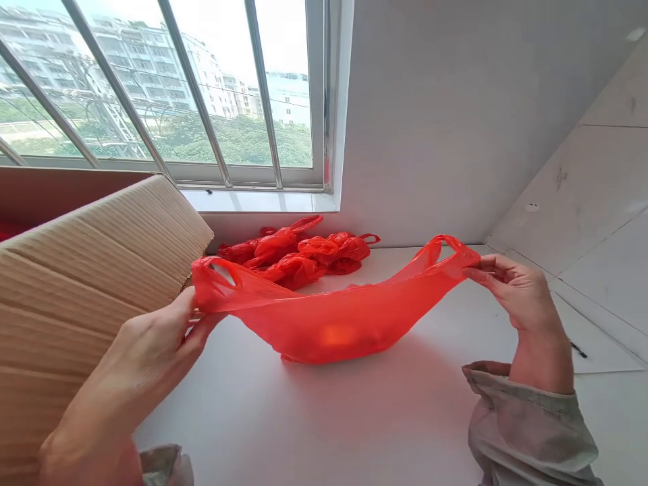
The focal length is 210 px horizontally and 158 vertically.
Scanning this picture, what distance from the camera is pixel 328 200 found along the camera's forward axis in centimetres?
61.5

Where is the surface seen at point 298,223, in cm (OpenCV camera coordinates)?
(-5.9, -6.0, 53.3)

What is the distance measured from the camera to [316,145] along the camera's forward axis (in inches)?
23.34

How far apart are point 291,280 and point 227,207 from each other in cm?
40.1

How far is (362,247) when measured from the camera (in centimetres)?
49.3

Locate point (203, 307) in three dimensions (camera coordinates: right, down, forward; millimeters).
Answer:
(-109, 79, 221)

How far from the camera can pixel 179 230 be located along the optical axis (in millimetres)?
367

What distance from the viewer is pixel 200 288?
0.21 m

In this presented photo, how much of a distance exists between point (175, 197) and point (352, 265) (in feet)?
1.23

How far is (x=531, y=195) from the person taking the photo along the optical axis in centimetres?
46.9

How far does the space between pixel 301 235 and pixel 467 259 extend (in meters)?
0.40

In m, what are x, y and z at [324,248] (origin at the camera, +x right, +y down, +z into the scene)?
(0.003, 0.017, 0.476)

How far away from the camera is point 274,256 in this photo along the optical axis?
20.09 inches

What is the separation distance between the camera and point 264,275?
1.449 ft

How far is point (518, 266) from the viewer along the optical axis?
0.20 m

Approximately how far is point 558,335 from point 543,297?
4.6cm
